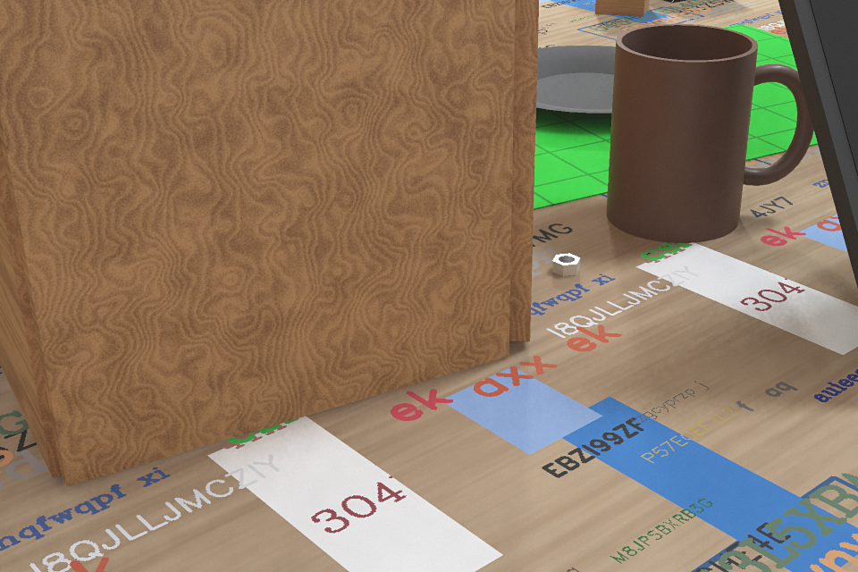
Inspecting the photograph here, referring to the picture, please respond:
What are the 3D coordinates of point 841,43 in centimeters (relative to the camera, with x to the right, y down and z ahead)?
(17.6, -10.3, 52.3)

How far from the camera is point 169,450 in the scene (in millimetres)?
493

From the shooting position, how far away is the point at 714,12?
111.1cm

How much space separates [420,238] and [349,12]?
0.335 ft

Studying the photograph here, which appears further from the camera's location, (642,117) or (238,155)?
(642,117)

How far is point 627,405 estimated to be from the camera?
526 millimetres

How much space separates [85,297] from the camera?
45.0cm

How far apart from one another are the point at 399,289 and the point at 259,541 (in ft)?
0.41

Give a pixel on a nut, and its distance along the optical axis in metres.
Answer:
(566, 264), 0.634 metres

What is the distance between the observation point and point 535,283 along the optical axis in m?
0.63

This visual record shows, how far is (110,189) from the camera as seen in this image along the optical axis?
438 mm

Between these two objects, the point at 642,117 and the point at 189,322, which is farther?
the point at 642,117

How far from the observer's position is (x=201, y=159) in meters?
0.45

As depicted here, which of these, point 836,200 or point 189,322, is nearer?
point 189,322

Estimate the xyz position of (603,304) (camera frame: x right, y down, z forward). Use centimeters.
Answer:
(8.7, 0.9, 60.9)

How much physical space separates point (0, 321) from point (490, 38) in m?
0.24

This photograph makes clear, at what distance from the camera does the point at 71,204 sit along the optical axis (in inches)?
17.05

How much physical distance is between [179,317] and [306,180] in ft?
0.23
